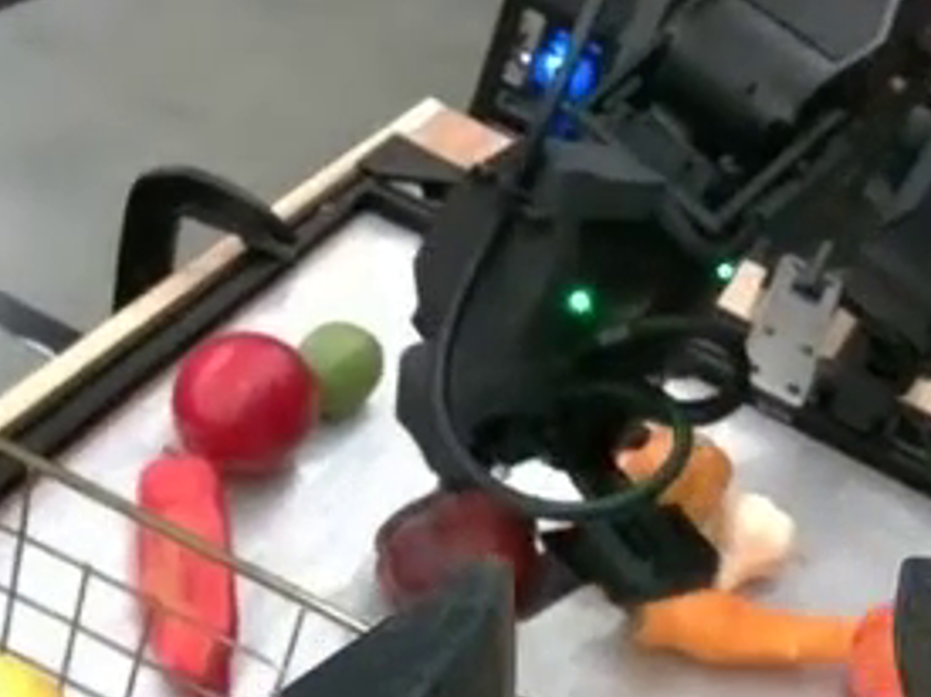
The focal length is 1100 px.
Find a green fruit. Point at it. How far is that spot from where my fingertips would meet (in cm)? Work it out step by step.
Where the fingertips would meet: pixel (709, 615), depth ≈ 11.0 cm
Green fruit: pixel (343, 356), depth ≈ 58.1 cm
Forward = object depth - fingertip depth = 58.1 - 11.0 = 47.1 cm
Right of the fingertips ≈ -14.9 cm
Down from the fingertips ≈ -5.5 cm
Total distance = sqrt(forward^2 + right^2 + down^2) = sqrt(47.1^2 + (-14.9)^2 + (-5.5)^2) = 49.7 cm
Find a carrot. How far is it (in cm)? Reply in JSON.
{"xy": [712, 627], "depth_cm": 55.0}
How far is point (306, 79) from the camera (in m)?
2.58
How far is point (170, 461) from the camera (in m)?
0.51
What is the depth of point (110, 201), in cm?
201.0
